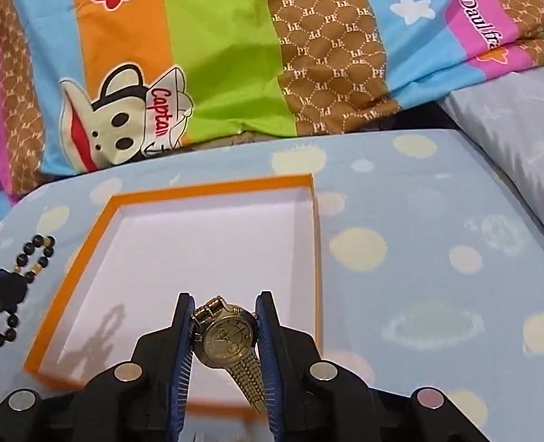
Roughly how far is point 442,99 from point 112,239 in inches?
17.17

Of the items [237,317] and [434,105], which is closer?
[237,317]

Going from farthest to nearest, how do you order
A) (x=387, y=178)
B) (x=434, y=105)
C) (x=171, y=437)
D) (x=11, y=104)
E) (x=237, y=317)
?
(x=11, y=104), (x=434, y=105), (x=387, y=178), (x=237, y=317), (x=171, y=437)

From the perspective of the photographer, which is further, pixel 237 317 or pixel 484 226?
pixel 484 226

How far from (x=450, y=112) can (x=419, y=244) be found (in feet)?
0.735

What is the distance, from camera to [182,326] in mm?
94

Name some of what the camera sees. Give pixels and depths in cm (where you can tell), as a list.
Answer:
- bracelet (34, 253)
- gold watch (227, 337): 10.4 cm

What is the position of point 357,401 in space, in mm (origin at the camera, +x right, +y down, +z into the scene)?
(18, 36, 64)

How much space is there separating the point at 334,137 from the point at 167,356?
380 mm

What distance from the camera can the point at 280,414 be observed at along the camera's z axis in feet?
0.219

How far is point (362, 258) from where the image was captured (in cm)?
27.7

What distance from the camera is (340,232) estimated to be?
0.302 m

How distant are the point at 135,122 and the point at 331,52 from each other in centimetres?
29.4

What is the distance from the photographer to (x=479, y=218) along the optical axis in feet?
0.930

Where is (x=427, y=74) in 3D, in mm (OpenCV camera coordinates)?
(216, -194, 415)

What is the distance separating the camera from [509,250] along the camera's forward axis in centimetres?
25.0

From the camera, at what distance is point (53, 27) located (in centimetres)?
39.3

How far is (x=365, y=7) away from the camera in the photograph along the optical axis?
1.370 feet
